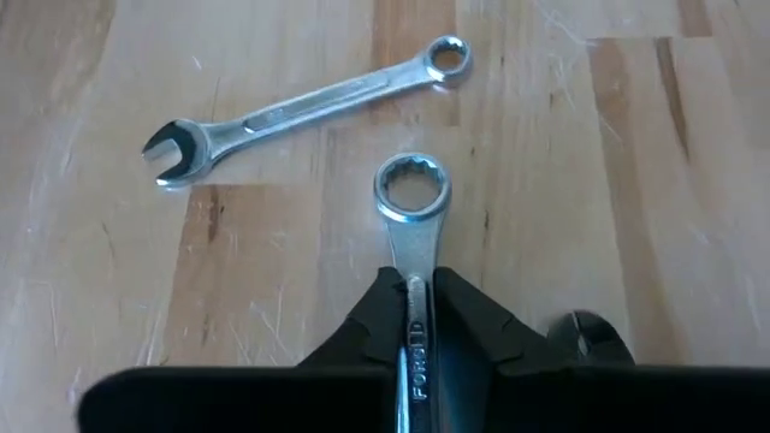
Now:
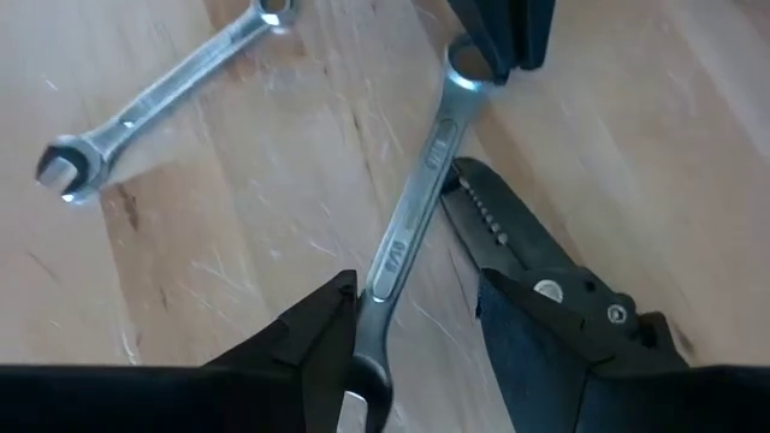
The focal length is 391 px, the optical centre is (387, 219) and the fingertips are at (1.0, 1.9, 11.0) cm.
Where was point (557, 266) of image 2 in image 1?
out of view
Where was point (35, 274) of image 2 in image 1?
[98, 249]
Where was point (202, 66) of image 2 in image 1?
[346, 99]
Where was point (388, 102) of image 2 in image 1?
[528, 213]
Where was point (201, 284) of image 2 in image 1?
[250, 330]
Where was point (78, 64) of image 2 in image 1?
[230, 54]
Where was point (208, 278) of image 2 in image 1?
[260, 327]
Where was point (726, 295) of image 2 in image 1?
out of view
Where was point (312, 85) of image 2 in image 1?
[452, 162]
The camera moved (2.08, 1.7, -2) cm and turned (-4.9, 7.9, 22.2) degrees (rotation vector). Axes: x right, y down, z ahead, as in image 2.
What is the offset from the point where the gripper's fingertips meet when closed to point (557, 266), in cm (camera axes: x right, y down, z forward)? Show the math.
Match in image 1: out of view, so can't triangulate
Estimated depth: about 11.8 cm
Right of the camera = (x - centre x) * depth / focal length = (557 - 387) * 11.8 / 391 = 5.1 cm
Down from the camera = (y - centre y) * depth / focal length = (266 - 219) * 11.8 / 391 = 1.4 cm
From the fingertips = (right, down, depth) - fingertips = (5.1, 1.4, 11.8) - (1.0, 1.9, 11.0) = (4.1, -0.5, 0.8) cm
Between the fingers? maybe
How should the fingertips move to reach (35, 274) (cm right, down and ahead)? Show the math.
Match in image 1: (98, 249)
Lens distortion: small
With the camera's turn undone = (98, 249) rotated by (4.9, -7.9, -22.2) degrees = (43, 347)
Parallax in y = 347 - 274 = 73 px
Pixels from centre = 347 - 219 = 128 px
Depth = (focal length * move down - pixels from centre * move ahead) / parallax = (391 * 1.7 - 128 * (-2)) / 73 = (664.7 - (-256)) / 73 = 920.7 / 73 = 12.6 cm
Right of the camera: about -11.5 cm
Down from the camera: about 1.8 cm
From the fingertips = (right, down, depth) - fingertips = (-11.5, 1.8, 12.6) - (1.0, 1.9, 11.0) = (-12.5, -0.1, 1.6) cm
Between the fingers? no
